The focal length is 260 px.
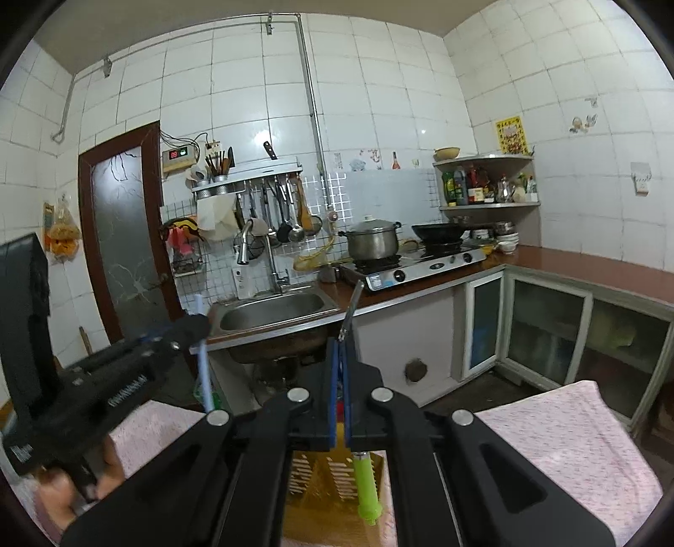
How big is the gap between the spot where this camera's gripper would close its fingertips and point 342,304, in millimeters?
897

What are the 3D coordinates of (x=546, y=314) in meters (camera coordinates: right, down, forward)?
(1.062, 0.195, 0.998)

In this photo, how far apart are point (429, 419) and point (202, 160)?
1469 mm

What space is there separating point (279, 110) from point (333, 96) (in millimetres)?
353

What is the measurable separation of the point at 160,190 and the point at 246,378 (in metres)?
1.192

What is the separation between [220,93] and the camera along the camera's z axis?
111.5cm

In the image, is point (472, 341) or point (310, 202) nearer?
point (472, 341)

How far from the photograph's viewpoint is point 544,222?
132.0cm

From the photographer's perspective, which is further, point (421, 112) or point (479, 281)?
point (421, 112)

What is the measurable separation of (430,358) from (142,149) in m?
1.972

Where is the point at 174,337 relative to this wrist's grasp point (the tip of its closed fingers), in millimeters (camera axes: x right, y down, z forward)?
(-108, 4, 13)

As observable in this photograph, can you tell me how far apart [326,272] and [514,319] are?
1.109 meters

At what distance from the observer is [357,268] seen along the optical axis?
1.203m

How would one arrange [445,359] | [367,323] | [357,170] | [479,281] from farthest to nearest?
[357,170] > [445,359] > [479,281] > [367,323]

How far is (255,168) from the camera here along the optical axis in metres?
1.231

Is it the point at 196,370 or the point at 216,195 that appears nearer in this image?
the point at 216,195

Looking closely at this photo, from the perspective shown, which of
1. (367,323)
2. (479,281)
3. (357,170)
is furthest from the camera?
(357,170)

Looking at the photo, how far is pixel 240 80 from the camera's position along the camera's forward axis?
1135 mm

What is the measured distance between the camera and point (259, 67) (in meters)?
1.147

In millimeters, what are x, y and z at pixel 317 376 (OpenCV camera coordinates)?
(-8, 38, 94)

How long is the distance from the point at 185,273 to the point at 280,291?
1.622ft

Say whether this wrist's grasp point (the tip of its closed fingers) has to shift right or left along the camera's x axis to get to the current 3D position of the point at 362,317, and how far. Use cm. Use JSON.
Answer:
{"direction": "right", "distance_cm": 9.7}

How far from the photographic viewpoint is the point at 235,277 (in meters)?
1.283

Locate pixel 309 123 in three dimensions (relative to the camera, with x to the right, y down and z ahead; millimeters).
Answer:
(-166, -894, 1320)

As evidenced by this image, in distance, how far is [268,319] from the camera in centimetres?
102.6

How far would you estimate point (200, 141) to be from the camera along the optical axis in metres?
1.134

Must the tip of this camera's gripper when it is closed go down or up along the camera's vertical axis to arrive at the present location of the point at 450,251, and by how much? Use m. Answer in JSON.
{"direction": "up", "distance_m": 0.162}
